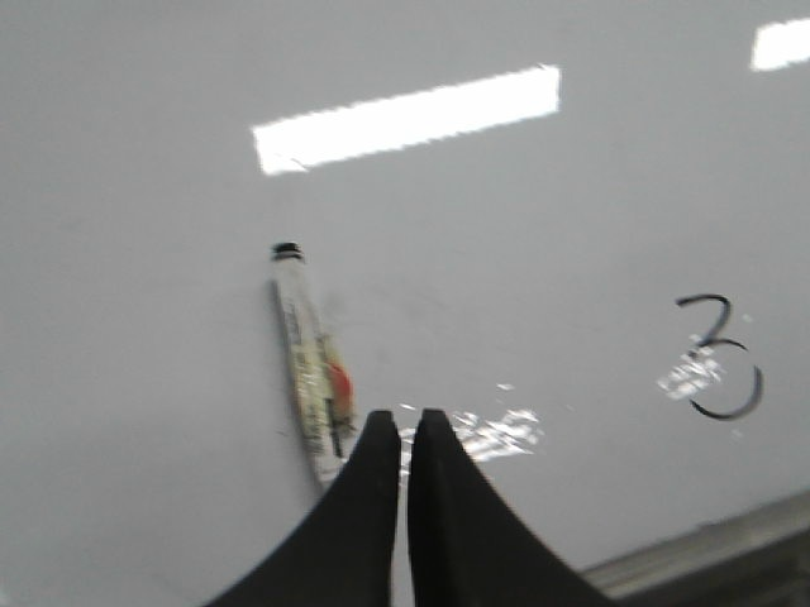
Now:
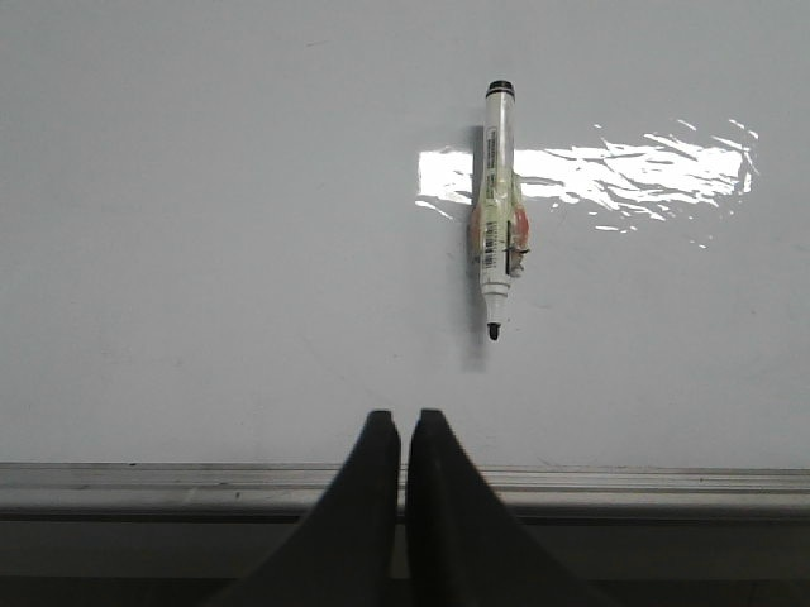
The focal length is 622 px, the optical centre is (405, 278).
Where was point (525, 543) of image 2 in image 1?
on the gripper
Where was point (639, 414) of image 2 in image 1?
hidden
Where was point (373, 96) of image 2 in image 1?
[156, 275]
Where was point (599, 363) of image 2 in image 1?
hidden
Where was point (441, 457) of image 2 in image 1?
on the gripper
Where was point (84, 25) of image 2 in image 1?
out of view
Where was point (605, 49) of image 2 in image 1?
[386, 163]
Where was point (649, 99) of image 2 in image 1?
[438, 207]
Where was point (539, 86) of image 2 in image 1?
[330, 219]
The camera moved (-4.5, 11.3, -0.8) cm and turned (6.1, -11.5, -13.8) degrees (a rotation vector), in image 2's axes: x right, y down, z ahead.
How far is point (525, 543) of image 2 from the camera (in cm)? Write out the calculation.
Match in image 1: it moves with the camera, so can't triangulate
Estimated depth: about 7.4 cm
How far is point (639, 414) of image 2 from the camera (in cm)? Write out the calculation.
Match in image 1: hidden, so can't triangulate
Estimated depth: about 30.3 cm
